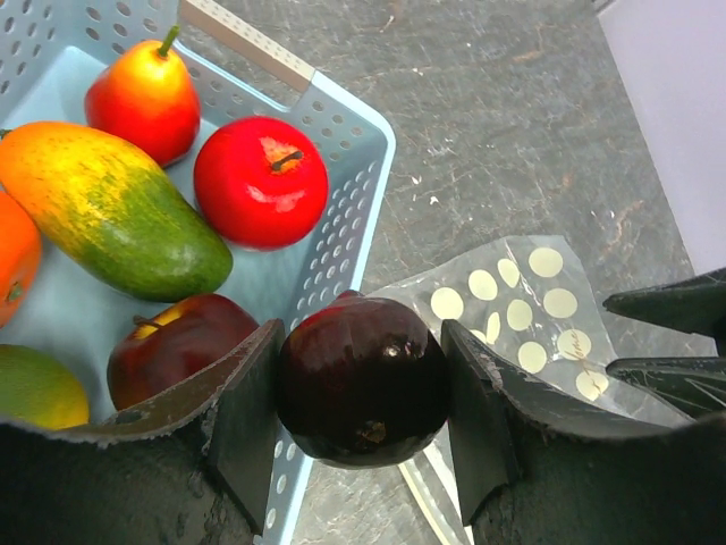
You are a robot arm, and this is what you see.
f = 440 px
The dark maroon fruit at [364, 392] is approximately 0.048 m in width.
Between the basket at [57, 42] and the dark maroon fruit at [364, 392], the lens is nearest to the dark maroon fruit.
